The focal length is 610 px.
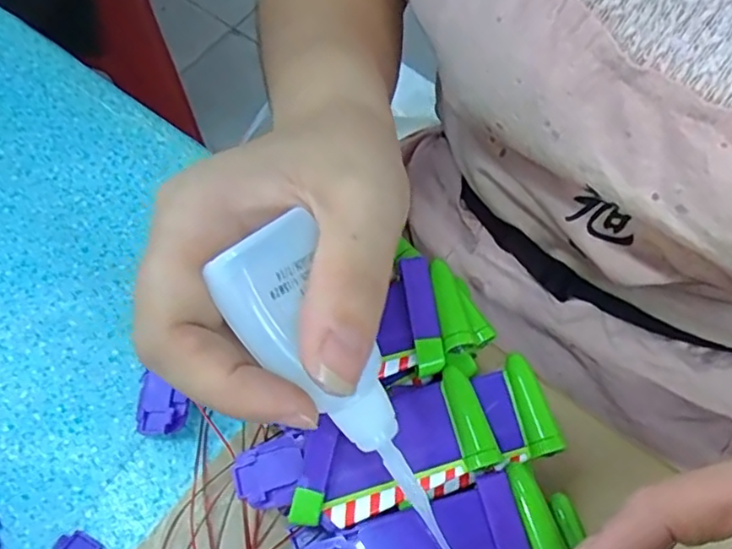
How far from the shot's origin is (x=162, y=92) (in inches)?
41.48

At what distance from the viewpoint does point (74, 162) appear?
0.995 ft

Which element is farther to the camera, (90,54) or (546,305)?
(90,54)

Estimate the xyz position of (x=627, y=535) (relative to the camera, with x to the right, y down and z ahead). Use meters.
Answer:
(0.072, 0.072, 0.164)

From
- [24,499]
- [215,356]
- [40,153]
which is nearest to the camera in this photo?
[215,356]

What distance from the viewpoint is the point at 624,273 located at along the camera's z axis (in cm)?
28.9

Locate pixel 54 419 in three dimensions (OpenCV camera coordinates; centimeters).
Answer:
(-12.8, 6.0, 24.1)

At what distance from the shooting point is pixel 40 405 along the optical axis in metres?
0.244

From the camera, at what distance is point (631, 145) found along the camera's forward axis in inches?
9.44

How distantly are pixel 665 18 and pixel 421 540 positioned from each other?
19.9 cm

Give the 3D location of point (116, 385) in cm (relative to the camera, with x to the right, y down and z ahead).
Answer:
(-10.6, 4.8, 25.2)

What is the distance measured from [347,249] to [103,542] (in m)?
0.160

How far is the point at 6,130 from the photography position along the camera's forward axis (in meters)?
0.309

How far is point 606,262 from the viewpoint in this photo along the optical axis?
0.956 ft

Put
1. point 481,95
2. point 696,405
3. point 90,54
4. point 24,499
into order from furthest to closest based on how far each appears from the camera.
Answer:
1. point 90,54
2. point 696,405
3. point 481,95
4. point 24,499

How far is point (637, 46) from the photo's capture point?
235 mm

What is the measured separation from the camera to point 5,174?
0.296m

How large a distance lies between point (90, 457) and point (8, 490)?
1.29 inches

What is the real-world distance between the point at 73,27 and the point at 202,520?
0.680 metres

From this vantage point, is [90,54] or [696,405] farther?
[90,54]

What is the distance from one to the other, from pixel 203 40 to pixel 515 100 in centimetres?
127.9

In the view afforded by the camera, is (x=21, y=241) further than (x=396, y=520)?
Yes

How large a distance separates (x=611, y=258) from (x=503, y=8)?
11.8 cm
